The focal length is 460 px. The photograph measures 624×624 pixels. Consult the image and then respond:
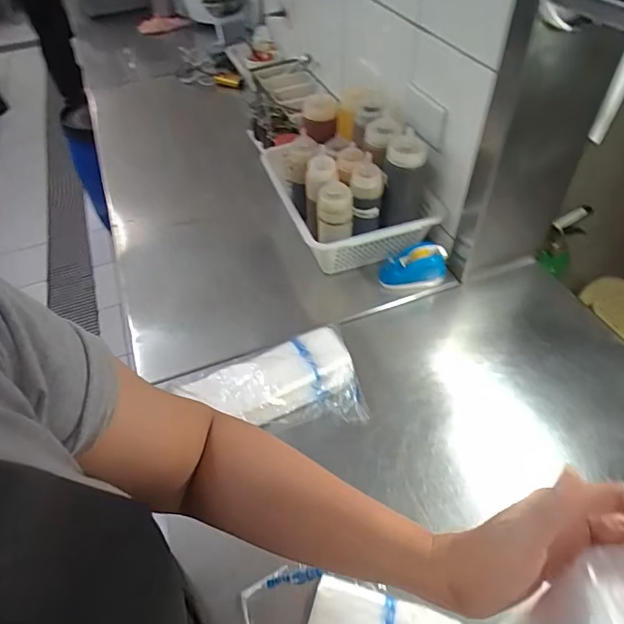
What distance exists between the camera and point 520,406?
68.8 centimetres

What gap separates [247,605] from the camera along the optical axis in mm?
524

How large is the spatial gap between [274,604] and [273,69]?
135.9 cm

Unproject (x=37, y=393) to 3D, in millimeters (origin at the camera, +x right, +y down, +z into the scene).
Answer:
(-151, 45, 253)

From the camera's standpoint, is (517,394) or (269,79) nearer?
(517,394)

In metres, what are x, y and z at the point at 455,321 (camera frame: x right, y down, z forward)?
(0.250, 0.016, 0.802)

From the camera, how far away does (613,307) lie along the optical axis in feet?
4.424

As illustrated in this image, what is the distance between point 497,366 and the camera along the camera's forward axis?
2.418 ft

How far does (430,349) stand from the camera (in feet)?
2.486

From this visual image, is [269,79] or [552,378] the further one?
[269,79]

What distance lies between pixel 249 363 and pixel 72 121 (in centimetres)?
186.2

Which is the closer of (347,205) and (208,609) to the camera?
(208,609)

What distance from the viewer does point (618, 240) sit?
138.3 centimetres

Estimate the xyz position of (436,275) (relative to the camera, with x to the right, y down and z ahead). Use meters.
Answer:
(0.226, -0.065, 0.835)

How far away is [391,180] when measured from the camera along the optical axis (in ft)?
2.634

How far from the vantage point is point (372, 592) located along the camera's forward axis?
0.524 meters

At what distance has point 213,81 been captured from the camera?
1.633 metres

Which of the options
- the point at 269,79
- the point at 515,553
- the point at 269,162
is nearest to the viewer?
the point at 515,553

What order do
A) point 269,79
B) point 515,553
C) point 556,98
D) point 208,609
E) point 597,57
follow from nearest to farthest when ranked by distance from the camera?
point 515,553, point 208,609, point 597,57, point 556,98, point 269,79

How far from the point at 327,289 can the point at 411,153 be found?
29.4cm

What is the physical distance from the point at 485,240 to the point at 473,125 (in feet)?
0.638

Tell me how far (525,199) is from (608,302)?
0.793m

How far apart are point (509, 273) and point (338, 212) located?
354mm
